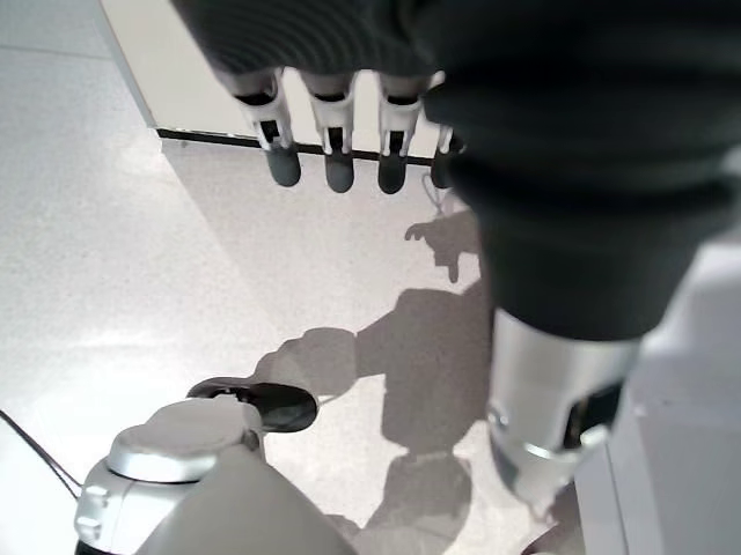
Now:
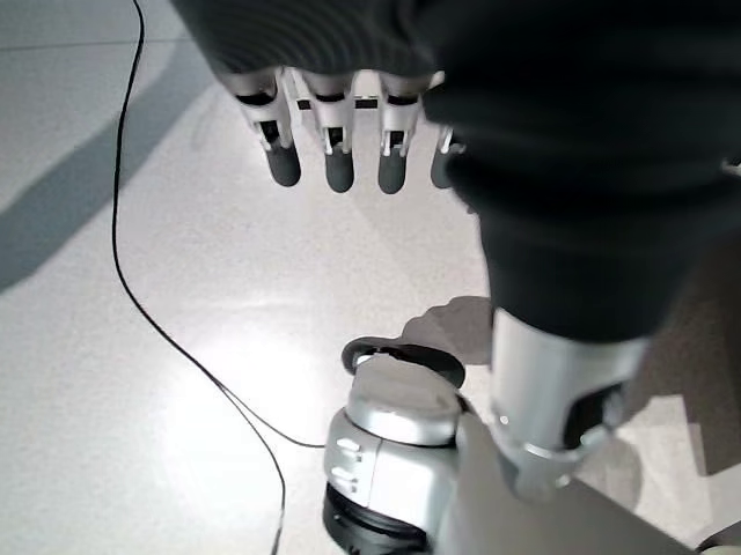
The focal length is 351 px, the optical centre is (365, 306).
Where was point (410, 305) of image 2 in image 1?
[268, 343]
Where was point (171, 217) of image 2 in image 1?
out of view
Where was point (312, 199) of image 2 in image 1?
[166, 229]
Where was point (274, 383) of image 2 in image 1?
[103, 434]
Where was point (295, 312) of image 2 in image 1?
[136, 352]
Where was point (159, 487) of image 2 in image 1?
out of view
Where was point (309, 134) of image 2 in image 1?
[166, 165]
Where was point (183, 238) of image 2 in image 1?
out of view
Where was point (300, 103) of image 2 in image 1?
[157, 133]
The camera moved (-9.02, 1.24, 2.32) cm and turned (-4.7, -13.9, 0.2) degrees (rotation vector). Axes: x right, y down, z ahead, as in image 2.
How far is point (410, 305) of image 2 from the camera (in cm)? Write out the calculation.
Same point in image 1: (268, 343)
Lens distortion: small
With the camera's turn undone = (268, 343) rotated by (4.7, 13.9, -0.2) degrees = (356, 313)
Disparity in x = 356 - 410 = -54 px
Pixels from centre = 356 - 365 = -9 px
Depth = (focal length * move right - pixels from centre * move ahead) / disparity = (351 * (-9.02) - (-9) * 2.32) / (-54) = (-3166.02 - (-20.88)) / (-54) = -3145.14 / (-54) = 58.2 cm
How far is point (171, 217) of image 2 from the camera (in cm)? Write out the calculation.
Same point in image 1: out of view, so can't triangulate
Depth ≈ 63.1 cm
